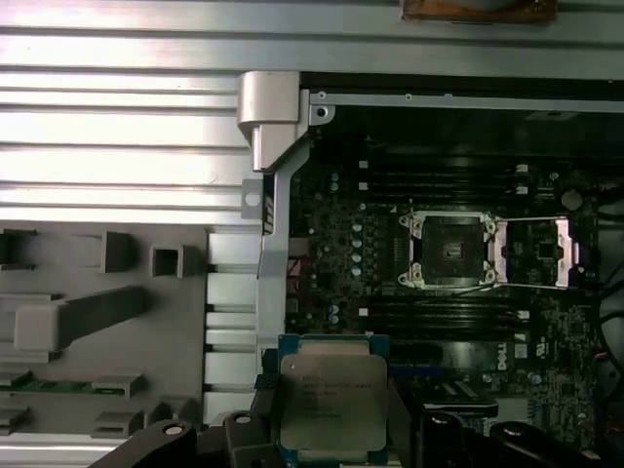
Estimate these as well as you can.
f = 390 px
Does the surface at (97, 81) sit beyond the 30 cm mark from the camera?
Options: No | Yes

Yes

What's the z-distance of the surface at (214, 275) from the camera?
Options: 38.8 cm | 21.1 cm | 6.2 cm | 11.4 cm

38.8 cm

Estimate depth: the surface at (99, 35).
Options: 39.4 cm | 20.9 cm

39.4 cm

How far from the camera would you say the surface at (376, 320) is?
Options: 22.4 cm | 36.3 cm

36.3 cm

